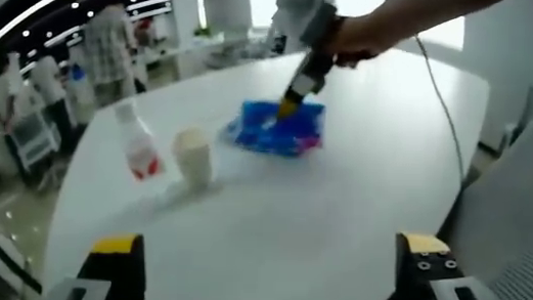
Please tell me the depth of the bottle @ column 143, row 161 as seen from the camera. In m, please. 0.273
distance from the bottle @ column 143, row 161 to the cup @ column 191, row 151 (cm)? 7.5
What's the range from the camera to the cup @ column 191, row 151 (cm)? 31.0
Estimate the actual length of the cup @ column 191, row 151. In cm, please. 10.2
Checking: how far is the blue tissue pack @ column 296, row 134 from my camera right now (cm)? 31.8
